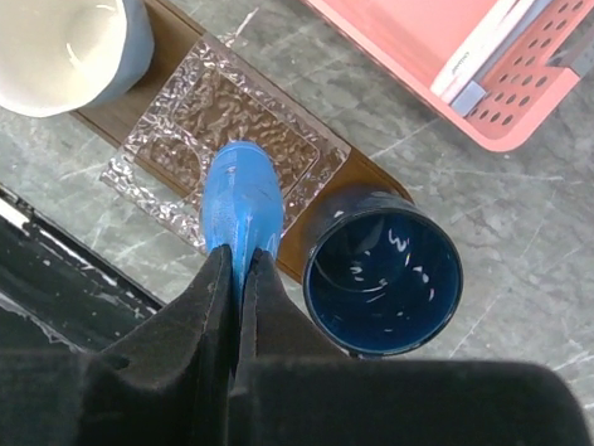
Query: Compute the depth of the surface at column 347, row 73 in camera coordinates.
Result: 15.4 in.
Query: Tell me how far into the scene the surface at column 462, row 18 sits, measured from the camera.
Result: 15.0 in.
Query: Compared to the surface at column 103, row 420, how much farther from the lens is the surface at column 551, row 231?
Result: 15.6 in.
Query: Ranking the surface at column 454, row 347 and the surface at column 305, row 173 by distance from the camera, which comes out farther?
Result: The surface at column 454, row 347.
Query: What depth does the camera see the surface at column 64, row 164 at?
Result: 15.5 in.
